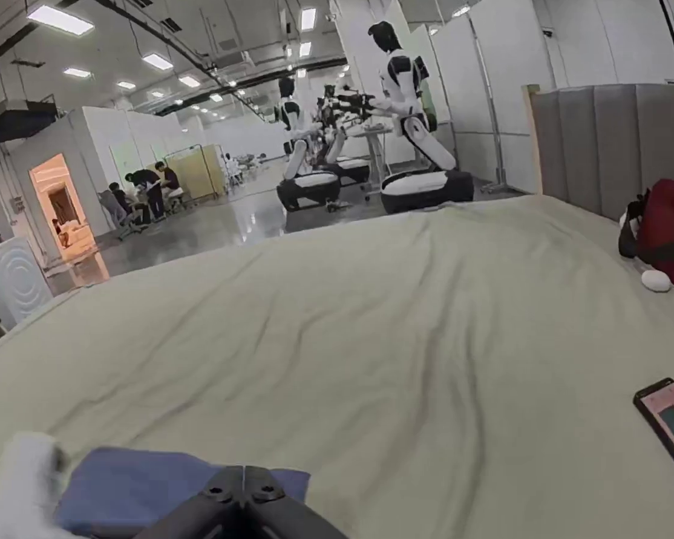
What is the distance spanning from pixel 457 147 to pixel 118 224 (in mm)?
5662

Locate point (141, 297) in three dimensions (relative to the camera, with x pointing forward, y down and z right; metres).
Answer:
(0.825, 0.065, -0.526)

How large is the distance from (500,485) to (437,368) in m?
0.17

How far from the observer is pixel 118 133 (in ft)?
20.26

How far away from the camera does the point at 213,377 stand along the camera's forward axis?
1.413 feet

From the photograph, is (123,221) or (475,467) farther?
(123,221)

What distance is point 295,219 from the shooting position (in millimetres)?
3724

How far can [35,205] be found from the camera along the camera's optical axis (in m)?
5.43

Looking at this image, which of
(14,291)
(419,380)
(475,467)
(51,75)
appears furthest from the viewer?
(51,75)

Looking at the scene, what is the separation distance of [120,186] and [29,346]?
262.43 inches

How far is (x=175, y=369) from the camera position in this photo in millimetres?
459

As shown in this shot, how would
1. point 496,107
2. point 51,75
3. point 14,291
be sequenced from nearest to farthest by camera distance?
point 14,291 < point 496,107 < point 51,75

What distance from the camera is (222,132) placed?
23.363 ft

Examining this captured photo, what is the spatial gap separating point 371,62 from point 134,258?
15.587 feet

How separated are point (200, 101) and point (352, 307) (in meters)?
8.05

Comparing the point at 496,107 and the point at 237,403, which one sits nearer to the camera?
the point at 237,403

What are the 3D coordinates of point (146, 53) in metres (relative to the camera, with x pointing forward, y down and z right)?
(5.530, -4.695, -3.495)

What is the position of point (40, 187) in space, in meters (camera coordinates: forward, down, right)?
(5.488, -2.148, -6.255)

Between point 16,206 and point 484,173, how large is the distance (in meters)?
8.47

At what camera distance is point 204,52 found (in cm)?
688.7

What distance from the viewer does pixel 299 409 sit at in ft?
1.17

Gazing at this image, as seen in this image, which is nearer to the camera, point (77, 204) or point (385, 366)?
point (385, 366)

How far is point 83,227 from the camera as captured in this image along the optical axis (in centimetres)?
607.3
